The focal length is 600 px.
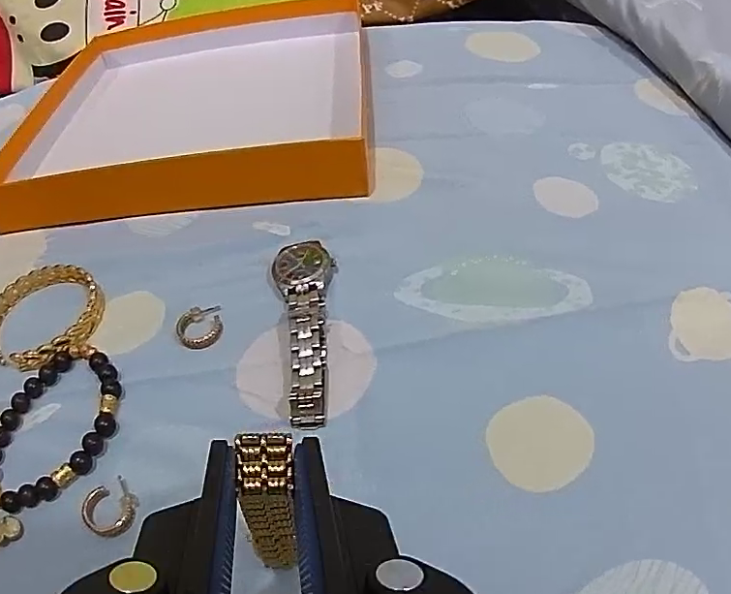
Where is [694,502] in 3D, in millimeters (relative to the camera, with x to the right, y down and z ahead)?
(106, 62, 160)

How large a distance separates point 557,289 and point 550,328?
20 millimetres

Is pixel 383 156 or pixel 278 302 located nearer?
pixel 278 302

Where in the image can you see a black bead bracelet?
[60, 438]

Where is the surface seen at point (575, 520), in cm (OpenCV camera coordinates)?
(6.4, 6.5, 16.2)

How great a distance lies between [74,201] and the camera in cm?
27.3

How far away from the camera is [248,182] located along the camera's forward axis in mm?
268

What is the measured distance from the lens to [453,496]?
0.565 ft

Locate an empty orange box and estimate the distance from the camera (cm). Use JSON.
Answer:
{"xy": [196, 186], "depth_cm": 26.9}

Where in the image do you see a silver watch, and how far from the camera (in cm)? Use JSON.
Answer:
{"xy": [309, 331], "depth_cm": 21.6}

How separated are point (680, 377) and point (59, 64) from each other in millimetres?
522

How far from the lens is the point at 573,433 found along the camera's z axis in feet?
0.599

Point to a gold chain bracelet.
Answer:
(43, 317)

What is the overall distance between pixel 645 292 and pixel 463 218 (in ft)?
0.276

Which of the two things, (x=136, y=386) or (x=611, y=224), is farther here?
(x=611, y=224)

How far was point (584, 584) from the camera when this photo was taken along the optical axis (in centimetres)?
14.8

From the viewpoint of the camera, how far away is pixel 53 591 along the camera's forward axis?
0.154 meters

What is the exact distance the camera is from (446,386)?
20.0cm

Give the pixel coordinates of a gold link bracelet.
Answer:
(265, 496)

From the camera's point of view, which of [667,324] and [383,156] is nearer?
[667,324]

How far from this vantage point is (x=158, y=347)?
221mm

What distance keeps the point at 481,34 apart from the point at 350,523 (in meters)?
0.390
